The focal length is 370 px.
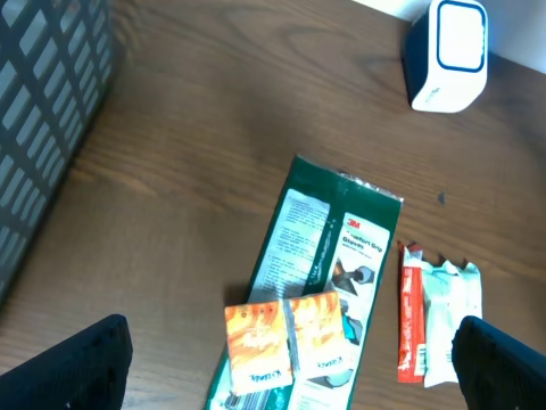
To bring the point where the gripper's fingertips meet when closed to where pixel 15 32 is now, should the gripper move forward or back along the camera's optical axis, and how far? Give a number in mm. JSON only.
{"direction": "forward", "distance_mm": 107}

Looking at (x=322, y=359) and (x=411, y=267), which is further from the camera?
(x=411, y=267)

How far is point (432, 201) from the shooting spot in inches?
18.13

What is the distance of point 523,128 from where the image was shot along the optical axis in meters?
0.532

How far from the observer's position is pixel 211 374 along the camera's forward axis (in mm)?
352

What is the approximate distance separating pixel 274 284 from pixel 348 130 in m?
0.215

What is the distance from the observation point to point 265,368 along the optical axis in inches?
12.93

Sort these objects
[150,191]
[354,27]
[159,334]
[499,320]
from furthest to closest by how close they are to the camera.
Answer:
[354,27], [499,320], [150,191], [159,334]

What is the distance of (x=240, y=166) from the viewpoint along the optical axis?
1.370 ft

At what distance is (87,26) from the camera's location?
286mm

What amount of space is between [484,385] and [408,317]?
1.119ft

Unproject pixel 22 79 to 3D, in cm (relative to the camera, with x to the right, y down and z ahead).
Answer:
(-14.9, -7.5, 22.5)

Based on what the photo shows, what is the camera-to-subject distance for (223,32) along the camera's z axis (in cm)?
46.3

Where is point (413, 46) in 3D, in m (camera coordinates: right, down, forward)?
(0.188, -0.212, 0.484)

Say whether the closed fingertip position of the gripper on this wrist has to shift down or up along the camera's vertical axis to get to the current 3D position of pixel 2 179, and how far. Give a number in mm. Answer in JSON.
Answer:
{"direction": "up", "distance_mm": 51}

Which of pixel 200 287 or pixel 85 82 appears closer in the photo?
pixel 85 82

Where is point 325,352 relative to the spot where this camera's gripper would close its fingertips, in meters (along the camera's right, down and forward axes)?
(0.046, 0.103, 0.245)

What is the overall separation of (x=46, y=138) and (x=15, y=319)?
0.166m

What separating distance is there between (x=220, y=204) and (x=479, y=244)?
1.080 ft

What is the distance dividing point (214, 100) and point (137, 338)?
26.7 cm

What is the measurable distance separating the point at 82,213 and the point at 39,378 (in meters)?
0.338

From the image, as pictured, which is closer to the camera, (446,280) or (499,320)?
(446,280)

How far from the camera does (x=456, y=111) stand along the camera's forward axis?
49.7 centimetres

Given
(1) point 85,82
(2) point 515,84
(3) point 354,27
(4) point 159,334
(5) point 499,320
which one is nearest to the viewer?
(1) point 85,82

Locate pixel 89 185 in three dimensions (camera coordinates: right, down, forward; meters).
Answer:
(-0.184, -0.020, 0.377)

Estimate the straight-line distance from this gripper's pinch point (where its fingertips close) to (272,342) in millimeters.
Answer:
256

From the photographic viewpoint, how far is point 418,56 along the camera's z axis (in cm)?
47.1
